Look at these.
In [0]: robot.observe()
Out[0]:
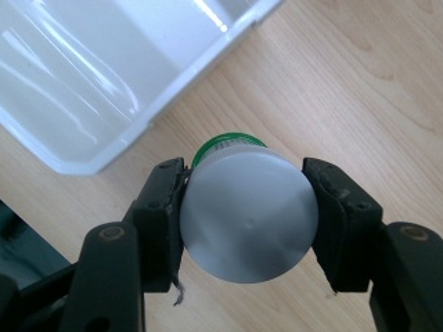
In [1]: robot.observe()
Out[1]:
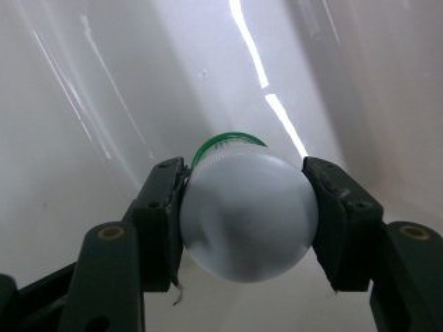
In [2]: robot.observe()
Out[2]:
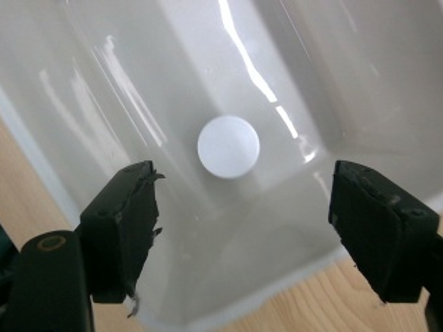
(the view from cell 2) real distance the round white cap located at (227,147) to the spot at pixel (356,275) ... 16.2 centimetres
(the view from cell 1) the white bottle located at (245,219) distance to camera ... 8.6 centimetres
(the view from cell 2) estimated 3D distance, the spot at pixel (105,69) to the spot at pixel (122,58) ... 1.6 centimetres
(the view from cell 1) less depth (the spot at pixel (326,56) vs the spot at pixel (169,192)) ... the spot at pixel (169,192)
